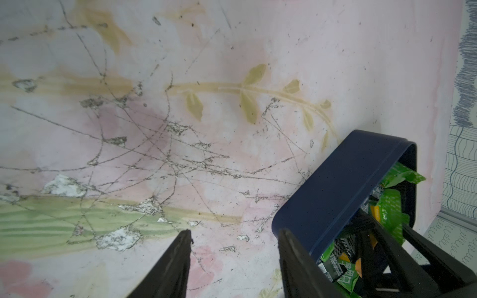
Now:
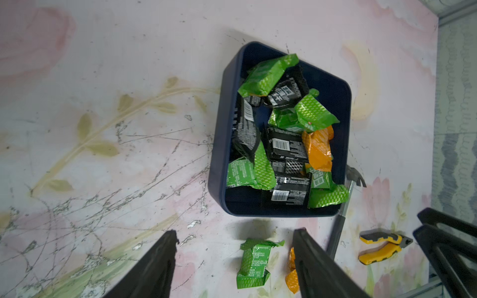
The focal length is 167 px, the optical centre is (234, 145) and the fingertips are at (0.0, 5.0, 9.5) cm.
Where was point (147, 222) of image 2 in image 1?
[218, 207]
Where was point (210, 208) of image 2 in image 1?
[262, 234]
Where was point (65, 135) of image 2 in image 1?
[238, 66]
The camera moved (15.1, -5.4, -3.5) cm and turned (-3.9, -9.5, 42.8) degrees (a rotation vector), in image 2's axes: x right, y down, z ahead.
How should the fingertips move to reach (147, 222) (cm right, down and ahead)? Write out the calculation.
In image 1: (218, 207)
Lens distortion: small
Without the rotation = (218, 207) rotated by (3.9, 9.5, -42.8) degrees = (286, 181)
Shift in x = 286 - 147 = 139 px
Pixels from centre = 286 - 234 = 52 px
Depth = (focal length * move right - pixels from centre * move ahead) / shift = (167 * 15.1 - 52 * (-3.5)) / 139 = (2521.7 - (-182)) / 139 = 2703.7 / 139 = 19.5 cm
Right of the camera ≈ -10.2 cm
Down from the camera ≈ 8.5 cm
From the fingertips = (right, down, depth) - fingertips = (-10.2, 8.5, 19.5) - (0.0, 5.0, 9.5) = (-10.2, 3.5, 10.0) cm
Between the fingers? no
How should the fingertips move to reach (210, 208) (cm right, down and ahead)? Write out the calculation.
In image 1: (262, 234)
Lens distortion: small
Without the rotation = (262, 234) rotated by (3.9, 9.5, -42.8) degrees = (340, 172)
Shift in x = 340 - 210 = 130 px
Pixels from centre = 340 - 234 = 106 px
Depth = (focal length * move right - pixels from centre * move ahead) / shift = (167 * 15.1 - 106 * (-3.5)) / 130 = (2521.7 - (-371)) / 130 = 2892.7 / 130 = 22.3 cm
Right of the camera ≈ -3.2 cm
Down from the camera ≈ 7.9 cm
From the fingertips = (right, down, depth) - fingertips = (-3.2, 7.9, 22.3) - (0.0, 5.0, 9.5) = (-3.2, 2.9, 12.8) cm
Between the fingers? no
